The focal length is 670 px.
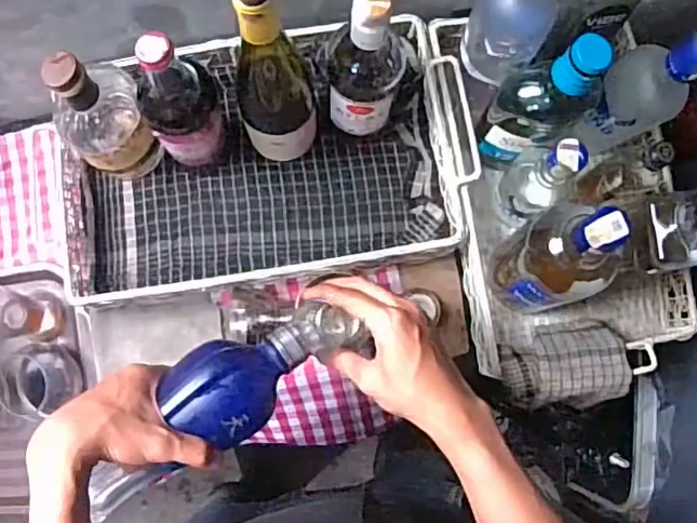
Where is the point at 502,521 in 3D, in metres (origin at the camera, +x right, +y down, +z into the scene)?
(0.115, 0.194, 0.461)

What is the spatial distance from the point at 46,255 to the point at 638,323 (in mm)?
719

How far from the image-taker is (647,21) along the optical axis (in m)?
0.807

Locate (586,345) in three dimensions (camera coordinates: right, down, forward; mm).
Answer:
(242, 86, 643)

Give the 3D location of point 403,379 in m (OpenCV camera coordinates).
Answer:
(0.041, 0.089, 0.498)

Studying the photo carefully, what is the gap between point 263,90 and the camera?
556mm

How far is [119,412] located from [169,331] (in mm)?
258

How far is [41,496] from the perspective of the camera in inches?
16.10

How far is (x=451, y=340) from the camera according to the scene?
71.0cm

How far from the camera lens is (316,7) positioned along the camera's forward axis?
0.639m

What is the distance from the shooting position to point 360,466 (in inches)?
51.81

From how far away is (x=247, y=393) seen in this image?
1.623ft

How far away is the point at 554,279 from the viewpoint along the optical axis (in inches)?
22.05

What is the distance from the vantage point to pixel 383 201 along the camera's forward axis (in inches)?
28.78
